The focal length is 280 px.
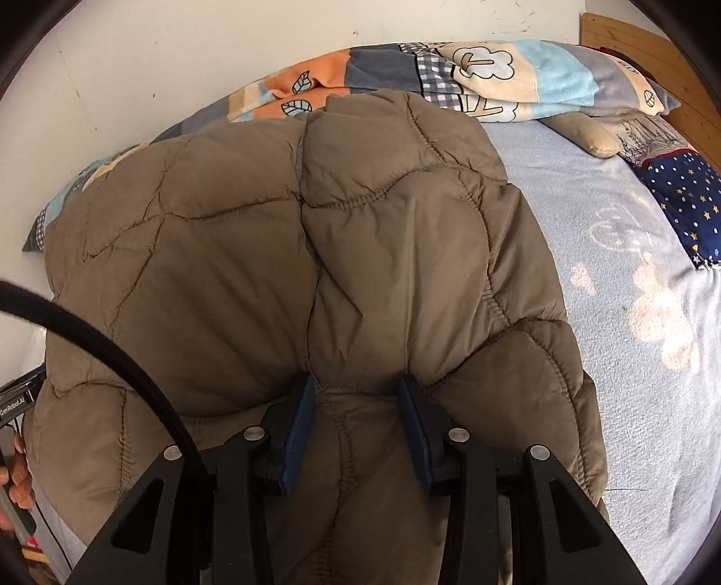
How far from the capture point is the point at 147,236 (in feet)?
0.39

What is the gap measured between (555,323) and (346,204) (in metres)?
0.12

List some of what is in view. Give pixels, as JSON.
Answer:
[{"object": "wooden headboard", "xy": [653, 58]}, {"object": "patchwork blanket", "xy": [517, 76]}]

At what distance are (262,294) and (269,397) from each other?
4.7 centimetres

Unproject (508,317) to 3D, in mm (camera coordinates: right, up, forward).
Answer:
(72, -4, 117)

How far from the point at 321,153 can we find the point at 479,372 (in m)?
0.13

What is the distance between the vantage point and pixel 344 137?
125mm

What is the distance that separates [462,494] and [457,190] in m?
0.13

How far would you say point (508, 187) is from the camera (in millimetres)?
132

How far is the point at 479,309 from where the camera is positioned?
0.12m

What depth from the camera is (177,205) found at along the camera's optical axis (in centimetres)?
12.0

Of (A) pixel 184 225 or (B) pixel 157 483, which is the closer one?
(B) pixel 157 483

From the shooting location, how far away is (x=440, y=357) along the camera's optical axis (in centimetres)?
11.5

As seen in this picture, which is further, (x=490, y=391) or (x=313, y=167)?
(x=313, y=167)

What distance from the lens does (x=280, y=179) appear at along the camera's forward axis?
12.7 centimetres

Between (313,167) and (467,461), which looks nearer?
(467,461)

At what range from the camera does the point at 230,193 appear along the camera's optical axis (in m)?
0.12

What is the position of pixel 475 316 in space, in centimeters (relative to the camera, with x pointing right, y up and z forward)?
(5.3, -0.4, 11.7)
